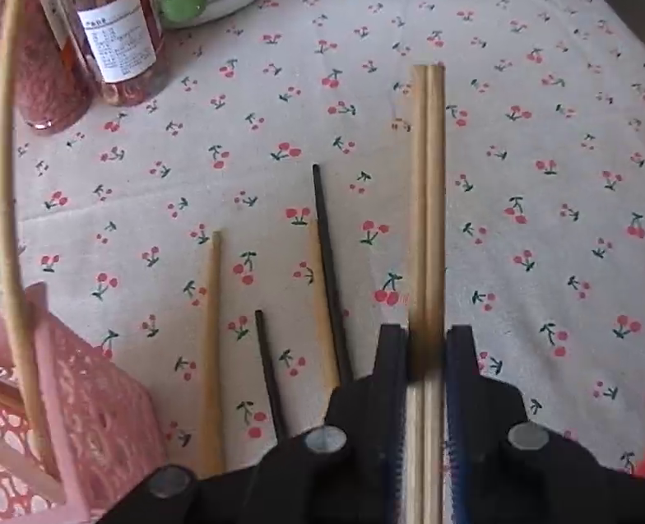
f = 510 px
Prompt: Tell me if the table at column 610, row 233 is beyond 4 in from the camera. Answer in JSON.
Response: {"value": true}

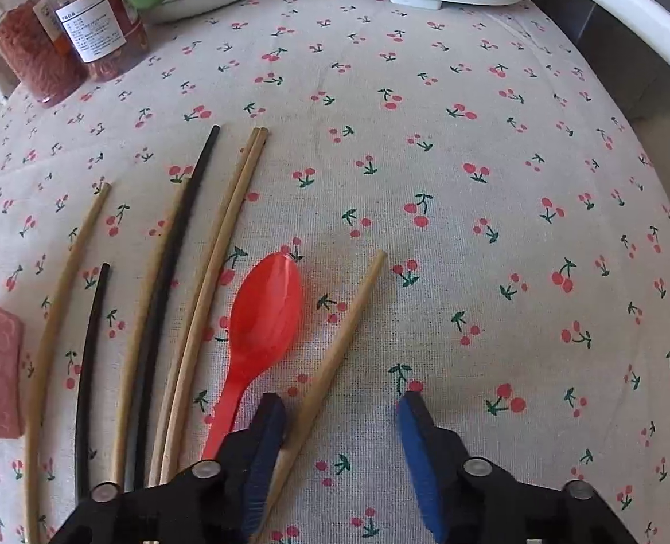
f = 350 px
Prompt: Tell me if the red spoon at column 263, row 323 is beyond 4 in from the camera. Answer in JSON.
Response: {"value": true}

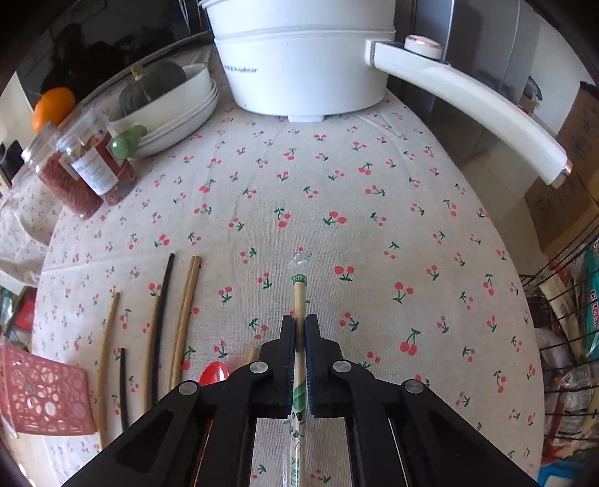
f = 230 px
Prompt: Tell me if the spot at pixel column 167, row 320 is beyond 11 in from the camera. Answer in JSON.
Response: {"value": false}

